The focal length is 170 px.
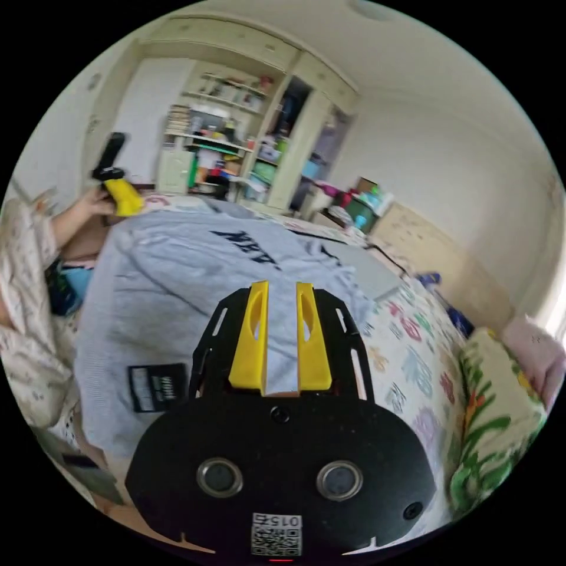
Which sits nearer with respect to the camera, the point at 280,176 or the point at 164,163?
the point at 164,163

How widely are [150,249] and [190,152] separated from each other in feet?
10.472

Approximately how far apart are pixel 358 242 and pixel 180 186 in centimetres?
335.6

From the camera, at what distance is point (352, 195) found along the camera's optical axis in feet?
8.721

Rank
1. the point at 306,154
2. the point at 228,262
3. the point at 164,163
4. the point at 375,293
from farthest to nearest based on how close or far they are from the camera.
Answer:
the point at 306,154 > the point at 164,163 > the point at 375,293 > the point at 228,262

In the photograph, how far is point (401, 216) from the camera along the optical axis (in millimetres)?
2430

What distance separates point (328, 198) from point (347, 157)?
1.295 metres

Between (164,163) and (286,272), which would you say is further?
(164,163)

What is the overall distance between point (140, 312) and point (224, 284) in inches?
9.91

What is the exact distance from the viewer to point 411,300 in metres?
1.198

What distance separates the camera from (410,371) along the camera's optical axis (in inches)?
20.13

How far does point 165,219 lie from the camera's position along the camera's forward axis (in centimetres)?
62.7

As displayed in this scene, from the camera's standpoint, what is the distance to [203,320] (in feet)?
1.225

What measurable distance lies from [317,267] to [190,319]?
0.619 meters

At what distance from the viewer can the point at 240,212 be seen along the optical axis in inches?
43.01

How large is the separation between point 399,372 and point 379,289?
0.645 m

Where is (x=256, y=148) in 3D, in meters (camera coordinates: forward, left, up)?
(2.653, 0.475, 2.824)

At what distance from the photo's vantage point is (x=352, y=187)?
308.6 centimetres

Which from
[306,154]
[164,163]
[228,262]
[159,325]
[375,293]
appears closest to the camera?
[159,325]

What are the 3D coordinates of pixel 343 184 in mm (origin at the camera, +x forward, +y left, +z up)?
(3241, -1440, 2371)

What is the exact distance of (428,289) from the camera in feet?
6.502

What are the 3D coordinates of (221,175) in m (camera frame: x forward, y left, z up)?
(2.962, 1.255, 2.412)

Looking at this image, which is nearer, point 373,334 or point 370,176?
point 373,334
